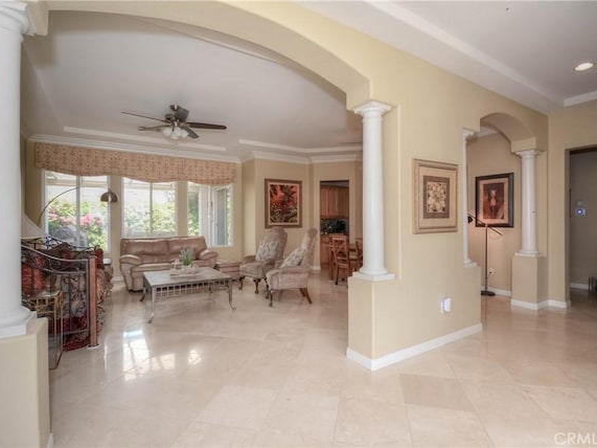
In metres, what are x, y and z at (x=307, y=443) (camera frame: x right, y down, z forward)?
(0.06, 1.29, 1.85)

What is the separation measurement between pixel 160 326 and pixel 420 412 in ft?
10.1

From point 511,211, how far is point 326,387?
172 inches

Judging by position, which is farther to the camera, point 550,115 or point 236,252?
point 236,252

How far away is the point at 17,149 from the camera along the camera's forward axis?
1.65 meters

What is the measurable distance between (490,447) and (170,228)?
6874 millimetres

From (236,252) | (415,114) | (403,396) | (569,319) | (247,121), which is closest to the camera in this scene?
(403,396)

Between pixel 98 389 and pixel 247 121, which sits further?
pixel 247 121

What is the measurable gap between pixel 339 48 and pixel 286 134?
12.3ft

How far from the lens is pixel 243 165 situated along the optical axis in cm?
780

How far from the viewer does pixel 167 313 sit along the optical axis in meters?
4.43

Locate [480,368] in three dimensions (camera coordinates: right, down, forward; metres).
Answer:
(1.58, 1.25, 2.70)

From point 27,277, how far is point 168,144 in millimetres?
4154

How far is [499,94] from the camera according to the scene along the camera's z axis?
12.6 feet

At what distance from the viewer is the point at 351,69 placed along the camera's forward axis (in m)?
2.60

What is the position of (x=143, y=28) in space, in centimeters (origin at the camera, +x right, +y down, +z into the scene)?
(-133, -168, 274)

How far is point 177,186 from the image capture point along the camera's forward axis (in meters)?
7.25

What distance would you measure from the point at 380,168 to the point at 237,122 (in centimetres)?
335

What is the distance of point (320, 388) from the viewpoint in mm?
2427

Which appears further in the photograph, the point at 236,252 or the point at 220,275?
the point at 236,252

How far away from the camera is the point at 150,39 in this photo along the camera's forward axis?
9.48ft

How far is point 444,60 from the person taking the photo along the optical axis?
3.06 metres

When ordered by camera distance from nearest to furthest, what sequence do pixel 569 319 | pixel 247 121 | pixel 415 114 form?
pixel 415 114 → pixel 569 319 → pixel 247 121
